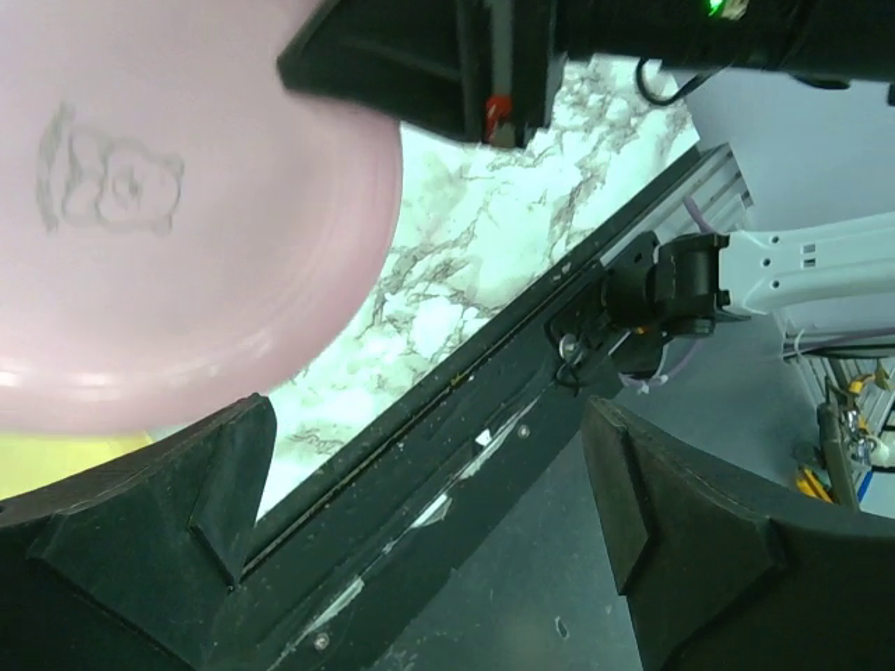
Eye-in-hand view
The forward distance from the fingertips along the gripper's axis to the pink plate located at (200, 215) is 9 centimetres.
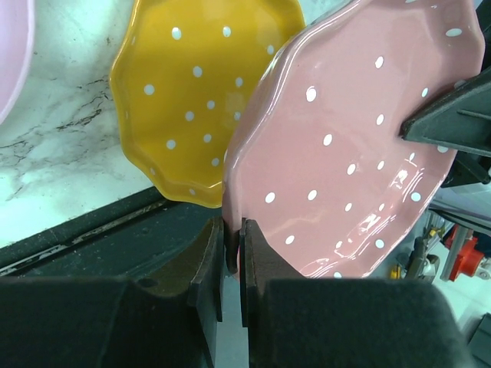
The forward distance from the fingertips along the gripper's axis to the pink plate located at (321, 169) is 3 centimetres.
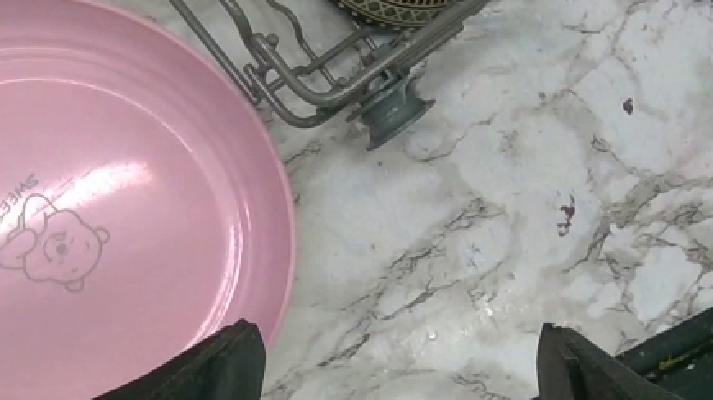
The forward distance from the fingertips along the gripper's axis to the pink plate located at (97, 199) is 12 centimetres.
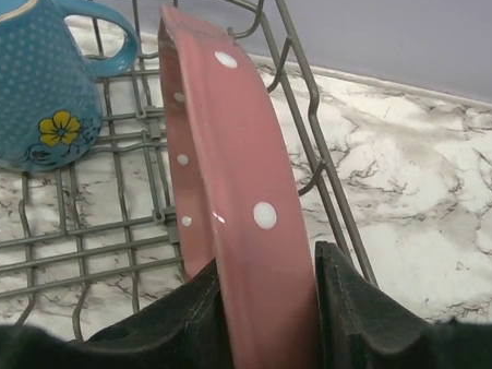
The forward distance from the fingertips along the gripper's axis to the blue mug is 11 centimetres.
